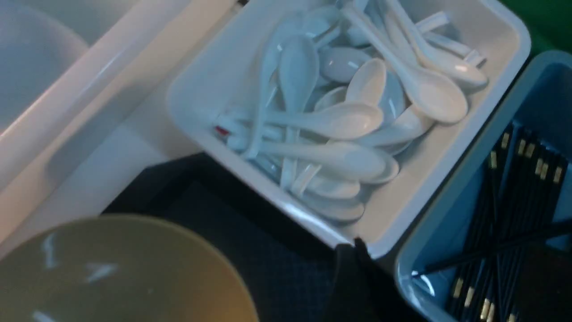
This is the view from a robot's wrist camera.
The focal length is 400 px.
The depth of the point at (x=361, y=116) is 14.7 inches.
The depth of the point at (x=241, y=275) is 15.4 inches.
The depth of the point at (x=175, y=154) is 16.0 inches.
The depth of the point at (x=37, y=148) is 9.1 inches.
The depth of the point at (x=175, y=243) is 13.1 inches.
